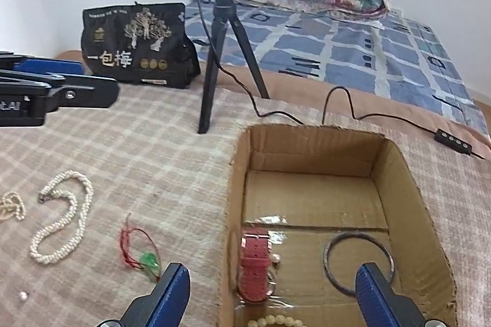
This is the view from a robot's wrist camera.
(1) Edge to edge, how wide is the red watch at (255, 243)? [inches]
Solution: A grasp on the red watch at (255, 243) requires a jaw opening of about 0.9 in.
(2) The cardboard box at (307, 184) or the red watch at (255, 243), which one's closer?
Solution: The red watch at (255, 243) and the cardboard box at (307, 184) differ in depth, and the closer of them is the red watch.
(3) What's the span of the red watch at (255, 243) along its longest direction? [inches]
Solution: The estimated length of the red watch at (255, 243) is 2.1 in.
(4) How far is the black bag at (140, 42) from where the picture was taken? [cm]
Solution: The black bag at (140, 42) is at a depth of 43.5 cm.
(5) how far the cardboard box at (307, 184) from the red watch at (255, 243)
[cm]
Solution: The red watch at (255, 243) lies at a distance from the cardboard box at (307, 184) of about 13.6 cm.
